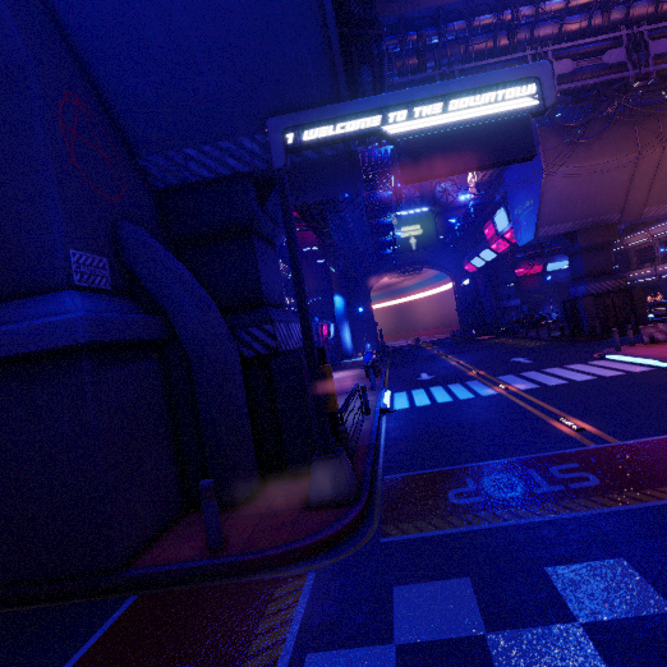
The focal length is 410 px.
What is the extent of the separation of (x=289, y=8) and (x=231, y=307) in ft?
21.0

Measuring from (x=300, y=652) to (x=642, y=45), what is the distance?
29.7 meters

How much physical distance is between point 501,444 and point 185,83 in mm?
10469

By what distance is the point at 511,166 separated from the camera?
29.4 meters

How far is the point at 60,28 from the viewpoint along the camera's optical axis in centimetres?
790

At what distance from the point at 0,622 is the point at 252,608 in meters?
3.81

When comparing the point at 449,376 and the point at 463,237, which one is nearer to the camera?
the point at 449,376

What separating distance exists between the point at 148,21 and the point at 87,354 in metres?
6.31

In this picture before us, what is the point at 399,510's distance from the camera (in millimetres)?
7096

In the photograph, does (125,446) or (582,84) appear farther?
(582,84)

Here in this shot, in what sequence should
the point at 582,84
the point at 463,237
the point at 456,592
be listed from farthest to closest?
the point at 463,237, the point at 582,84, the point at 456,592

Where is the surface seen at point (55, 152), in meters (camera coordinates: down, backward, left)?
(-3.09, -7.27, 4.70)

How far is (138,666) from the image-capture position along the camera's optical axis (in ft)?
15.4

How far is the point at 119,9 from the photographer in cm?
771

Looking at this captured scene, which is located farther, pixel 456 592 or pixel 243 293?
pixel 243 293

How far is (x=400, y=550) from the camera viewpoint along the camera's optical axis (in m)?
5.85

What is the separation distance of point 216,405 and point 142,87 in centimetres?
669

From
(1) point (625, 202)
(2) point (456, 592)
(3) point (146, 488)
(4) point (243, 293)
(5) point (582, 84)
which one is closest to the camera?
(2) point (456, 592)

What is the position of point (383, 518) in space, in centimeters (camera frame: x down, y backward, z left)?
(311, -693, -88)

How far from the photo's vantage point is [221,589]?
5824 mm

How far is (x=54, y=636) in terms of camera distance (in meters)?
5.56

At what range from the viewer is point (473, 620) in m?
4.24

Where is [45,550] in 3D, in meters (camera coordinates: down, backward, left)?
(3.32, -6.72, 4.39)
